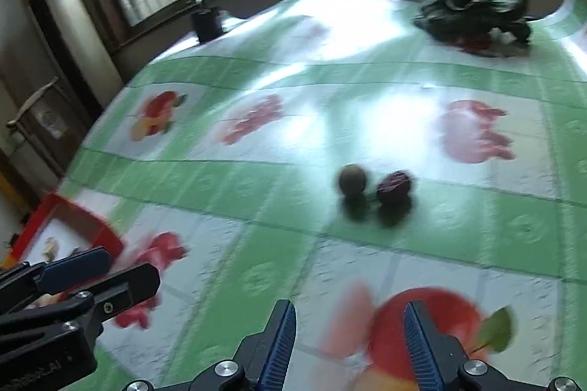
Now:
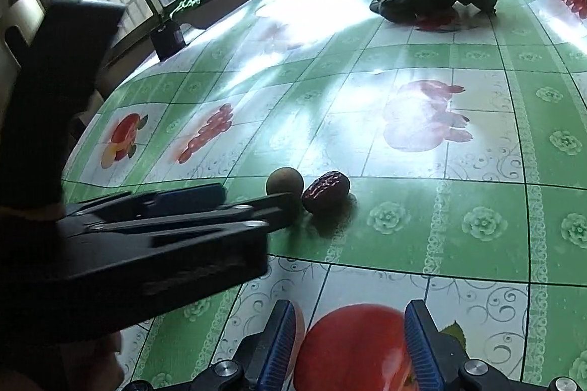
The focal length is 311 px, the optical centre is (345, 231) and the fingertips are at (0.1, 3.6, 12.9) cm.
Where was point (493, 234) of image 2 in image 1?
[533, 238]
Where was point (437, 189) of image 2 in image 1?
[488, 197]
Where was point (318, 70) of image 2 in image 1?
[369, 75]
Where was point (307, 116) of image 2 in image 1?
[363, 118]
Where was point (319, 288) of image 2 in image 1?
[389, 270]
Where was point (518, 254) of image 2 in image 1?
[553, 256]
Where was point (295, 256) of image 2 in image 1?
[364, 241]
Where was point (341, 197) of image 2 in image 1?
[404, 195]
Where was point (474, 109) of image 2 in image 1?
[516, 132]
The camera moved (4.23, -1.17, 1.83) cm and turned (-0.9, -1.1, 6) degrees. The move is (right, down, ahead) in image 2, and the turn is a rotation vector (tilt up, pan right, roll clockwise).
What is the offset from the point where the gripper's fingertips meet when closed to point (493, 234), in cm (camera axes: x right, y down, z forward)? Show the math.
Same point in image 1: (533, 238)
Lens distortion: too large to triangulate
Depth: about 13.9 cm
Right of the camera: about 7.2 cm
Down from the camera: about 0.2 cm
From the fingertips = (right, down, depth) - fingertips = (7.2, 0.2, 13.9) - (0.1, 3.6, 12.9) = (7.1, -3.4, 1.0) cm
If I closed now, would that point be between the fingertips? no
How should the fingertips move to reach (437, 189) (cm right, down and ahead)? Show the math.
Same point in image 1: (488, 197)
Lens distortion: too large to triangulate
Depth: about 16.5 cm
Right of the camera: about 5.1 cm
Down from the camera: about -2.3 cm
From the fingertips = (right, down, depth) - fingertips = (5.1, -2.3, 16.5) - (0.1, 3.6, 12.9) = (5.0, -5.9, 3.6) cm
If I closed now, would that point be between the fingertips? no
